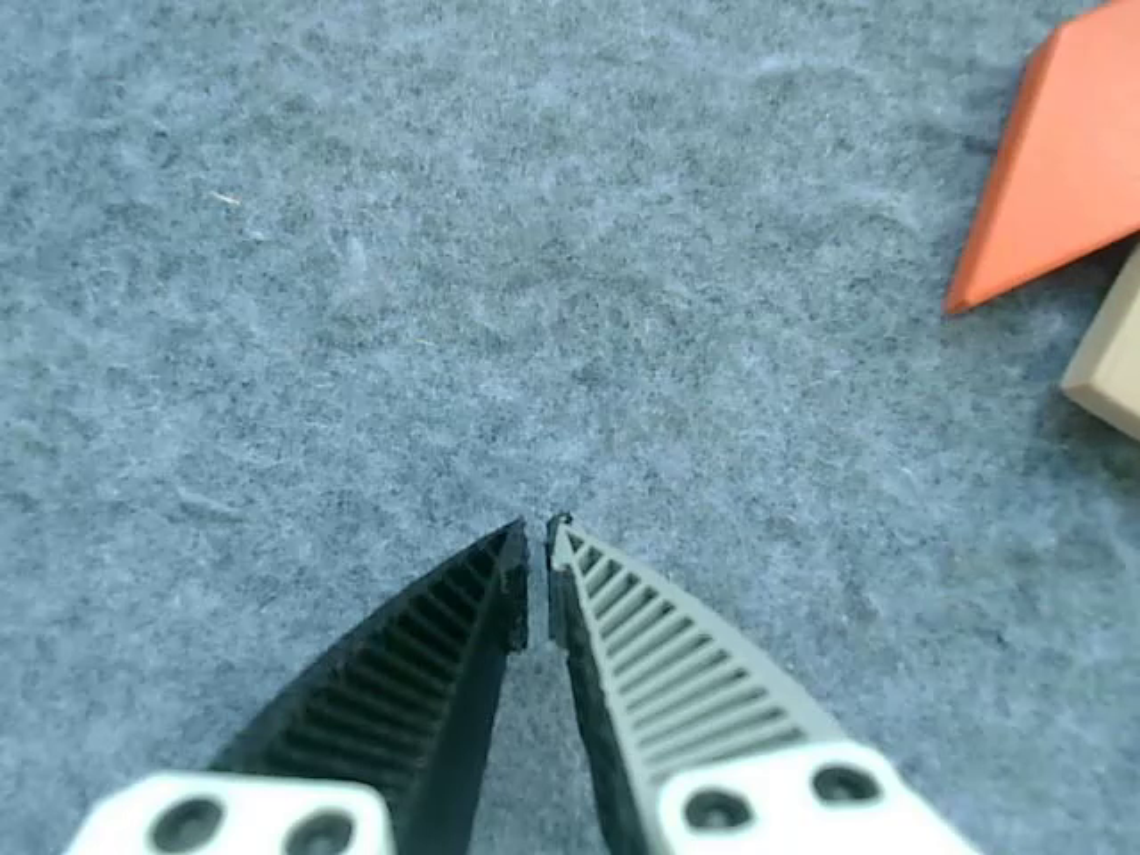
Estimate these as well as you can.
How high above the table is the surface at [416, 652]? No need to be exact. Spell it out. Four centimetres
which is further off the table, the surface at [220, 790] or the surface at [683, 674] The surface at [220, 790]
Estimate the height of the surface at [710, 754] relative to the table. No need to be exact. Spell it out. Five centimetres
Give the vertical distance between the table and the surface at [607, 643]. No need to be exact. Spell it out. Four centimetres
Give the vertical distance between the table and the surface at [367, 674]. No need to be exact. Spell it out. Four centimetres
